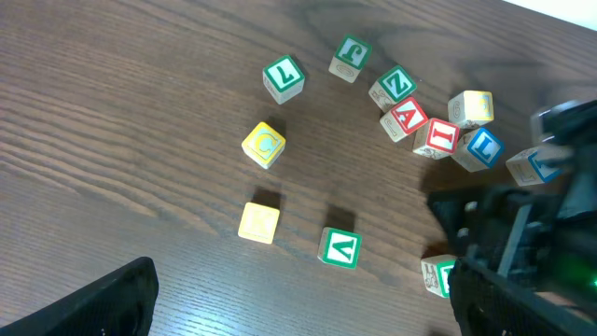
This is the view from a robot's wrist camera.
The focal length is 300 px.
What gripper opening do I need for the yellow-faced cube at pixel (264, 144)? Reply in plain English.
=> To fit around the yellow-faced cube at pixel (264, 144), the fingers should spread 1.3 inches.
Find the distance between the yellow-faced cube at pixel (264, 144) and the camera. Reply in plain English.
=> The image puts the yellow-faced cube at pixel (264, 144) at a depth of 10.8 inches.
